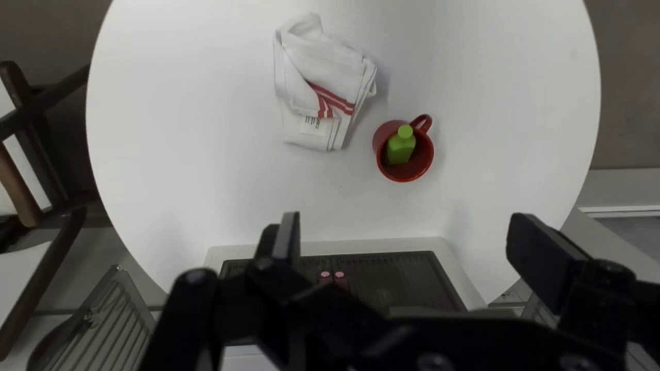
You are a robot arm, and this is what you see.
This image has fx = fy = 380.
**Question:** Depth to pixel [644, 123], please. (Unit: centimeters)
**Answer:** 155.0

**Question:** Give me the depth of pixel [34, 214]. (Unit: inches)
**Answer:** 33.8

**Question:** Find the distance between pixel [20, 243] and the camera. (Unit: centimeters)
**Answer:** 111.1

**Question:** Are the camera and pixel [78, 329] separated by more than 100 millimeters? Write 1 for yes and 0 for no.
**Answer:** 1

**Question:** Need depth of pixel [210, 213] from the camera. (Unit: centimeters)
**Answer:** 70.0

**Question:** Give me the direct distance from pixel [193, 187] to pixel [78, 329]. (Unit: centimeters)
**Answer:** 36.3

